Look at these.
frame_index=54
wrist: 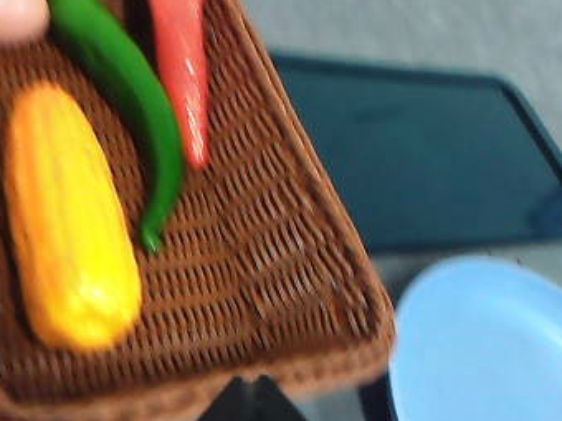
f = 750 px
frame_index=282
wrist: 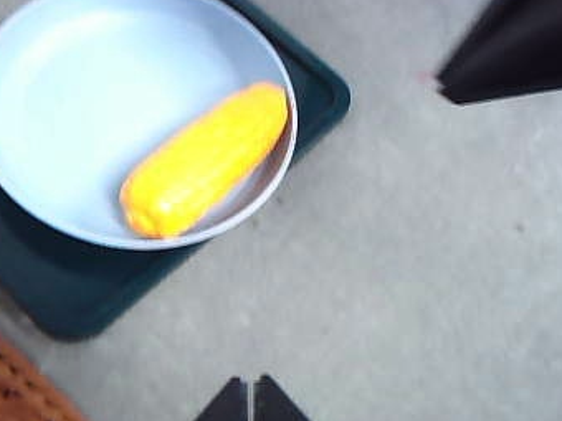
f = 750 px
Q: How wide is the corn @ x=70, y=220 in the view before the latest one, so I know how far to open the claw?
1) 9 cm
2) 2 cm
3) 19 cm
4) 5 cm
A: 4
